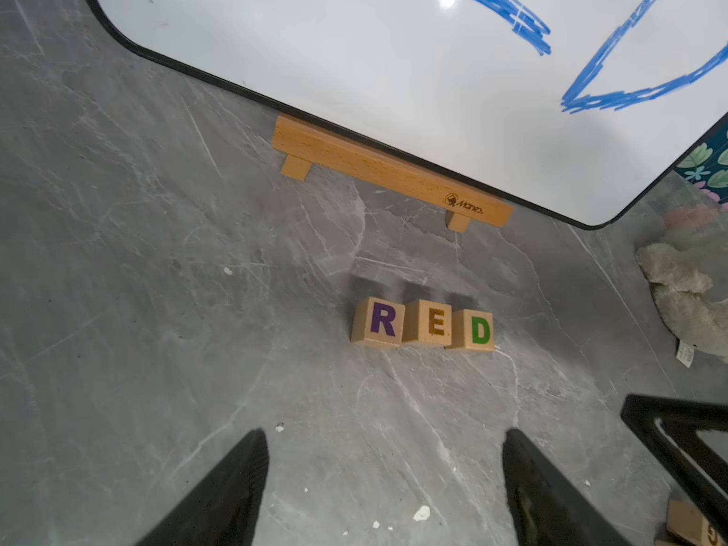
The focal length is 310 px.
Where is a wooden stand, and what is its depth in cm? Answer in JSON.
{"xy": [310, 144], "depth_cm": 20.3}
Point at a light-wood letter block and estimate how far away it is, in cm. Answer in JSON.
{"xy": [378, 319], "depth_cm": 21.9}
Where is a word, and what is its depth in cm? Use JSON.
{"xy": [422, 322], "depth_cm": 23.3}
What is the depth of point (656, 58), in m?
0.21
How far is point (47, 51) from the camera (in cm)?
20.7
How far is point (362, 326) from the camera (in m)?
0.22
